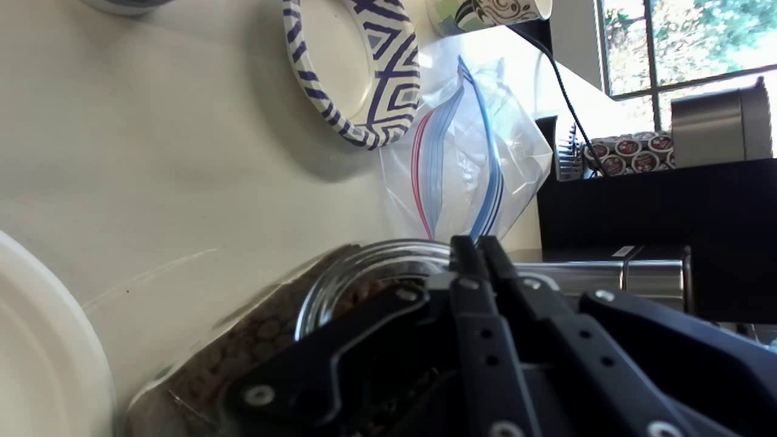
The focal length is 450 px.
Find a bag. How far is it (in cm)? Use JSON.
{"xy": [465, 165], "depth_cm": 36.2}
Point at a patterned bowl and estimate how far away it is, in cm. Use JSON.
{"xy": [354, 58], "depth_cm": 37.1}
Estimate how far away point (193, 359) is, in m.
0.172
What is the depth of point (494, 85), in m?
0.481
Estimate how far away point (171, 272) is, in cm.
23.3
